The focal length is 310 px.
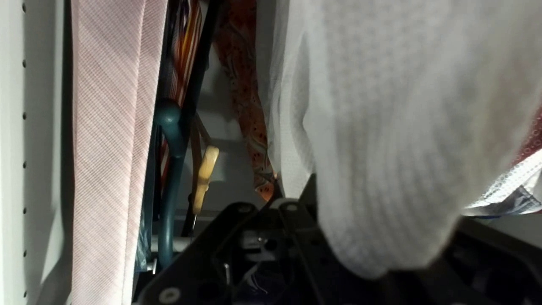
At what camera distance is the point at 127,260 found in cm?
22.9

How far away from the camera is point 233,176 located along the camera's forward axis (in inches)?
31.27

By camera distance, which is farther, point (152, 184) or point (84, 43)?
point (152, 184)

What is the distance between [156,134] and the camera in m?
0.33

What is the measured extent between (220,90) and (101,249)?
0.58 m

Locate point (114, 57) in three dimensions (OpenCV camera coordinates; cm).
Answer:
(-9.2, -5.6, 18.1)

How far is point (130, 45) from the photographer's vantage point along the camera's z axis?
0.18 metres

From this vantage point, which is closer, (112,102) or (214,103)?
(112,102)

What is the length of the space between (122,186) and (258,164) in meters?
0.49

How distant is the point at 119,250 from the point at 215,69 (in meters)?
0.58

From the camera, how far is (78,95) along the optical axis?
177 mm

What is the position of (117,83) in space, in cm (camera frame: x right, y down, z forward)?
(-9.3, -4.2, 18.6)

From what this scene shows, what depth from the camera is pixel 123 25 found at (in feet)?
0.58

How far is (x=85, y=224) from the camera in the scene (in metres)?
0.20

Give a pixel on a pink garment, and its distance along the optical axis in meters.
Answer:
(110,148), 0.194 meters

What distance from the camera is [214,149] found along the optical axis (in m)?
0.29

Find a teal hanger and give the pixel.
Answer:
(167, 212)

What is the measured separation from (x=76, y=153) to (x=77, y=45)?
0.204 ft

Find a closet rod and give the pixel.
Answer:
(181,243)

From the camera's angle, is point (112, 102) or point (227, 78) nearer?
point (112, 102)
